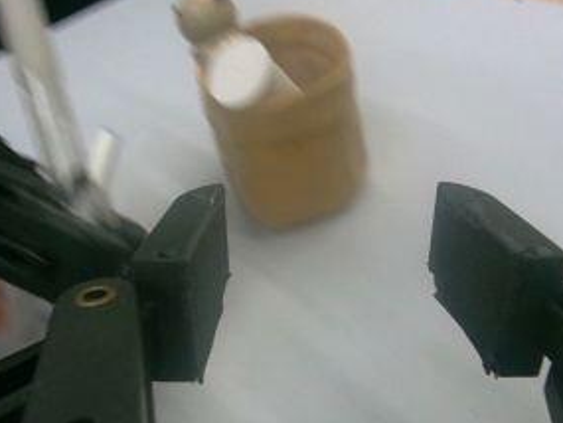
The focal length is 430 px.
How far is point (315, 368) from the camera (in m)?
0.17
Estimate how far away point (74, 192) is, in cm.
13.3
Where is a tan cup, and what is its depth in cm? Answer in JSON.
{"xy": [289, 143], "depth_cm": 17.6}
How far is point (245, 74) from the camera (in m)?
0.16
